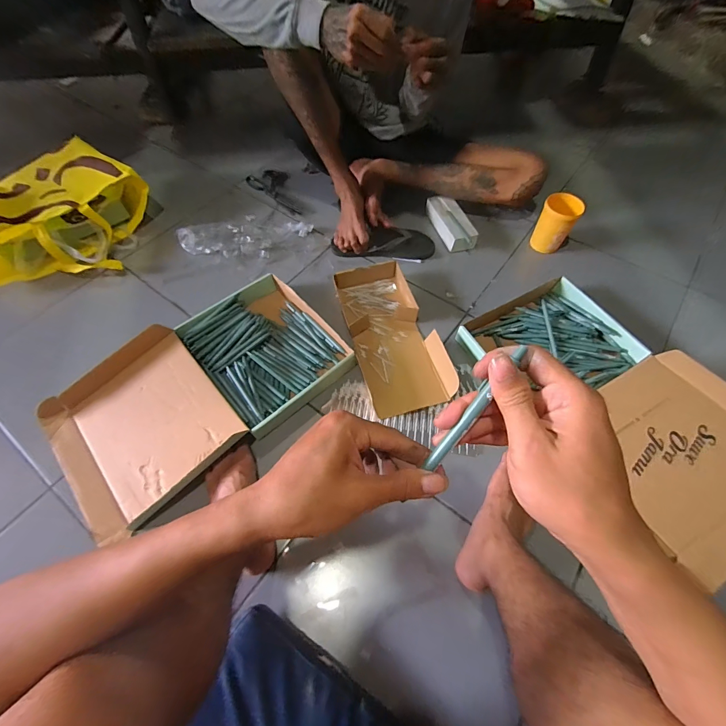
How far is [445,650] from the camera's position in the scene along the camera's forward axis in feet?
1.743

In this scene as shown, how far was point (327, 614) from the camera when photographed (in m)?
0.571

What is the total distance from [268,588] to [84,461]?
40.6 cm

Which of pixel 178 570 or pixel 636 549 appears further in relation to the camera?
pixel 178 570

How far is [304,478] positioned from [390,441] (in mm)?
68

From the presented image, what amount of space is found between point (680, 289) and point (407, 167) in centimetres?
76.7

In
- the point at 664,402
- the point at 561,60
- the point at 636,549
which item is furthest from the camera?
the point at 561,60

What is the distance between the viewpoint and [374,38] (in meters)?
0.589

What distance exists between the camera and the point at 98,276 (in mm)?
900

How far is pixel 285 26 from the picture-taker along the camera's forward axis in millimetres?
616

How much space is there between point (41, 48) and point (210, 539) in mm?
1772

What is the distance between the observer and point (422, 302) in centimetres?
84.9

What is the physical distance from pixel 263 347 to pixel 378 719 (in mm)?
632

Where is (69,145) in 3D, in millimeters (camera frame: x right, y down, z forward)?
(-822, -610, 1001)

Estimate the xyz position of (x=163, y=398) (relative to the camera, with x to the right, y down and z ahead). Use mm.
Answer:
(-388, 69, 694)

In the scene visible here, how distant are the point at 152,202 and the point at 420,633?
1205 millimetres

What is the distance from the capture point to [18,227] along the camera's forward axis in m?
0.864

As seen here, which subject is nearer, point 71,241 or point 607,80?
point 71,241

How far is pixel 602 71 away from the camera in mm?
1267

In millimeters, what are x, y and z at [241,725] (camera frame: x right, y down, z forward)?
(-151, 451, 444)

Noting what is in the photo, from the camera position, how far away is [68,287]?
0.877 metres

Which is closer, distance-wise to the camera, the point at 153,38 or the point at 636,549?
the point at 636,549

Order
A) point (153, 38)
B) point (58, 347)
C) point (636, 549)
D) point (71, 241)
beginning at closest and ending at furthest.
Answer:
1. point (636, 549)
2. point (58, 347)
3. point (71, 241)
4. point (153, 38)
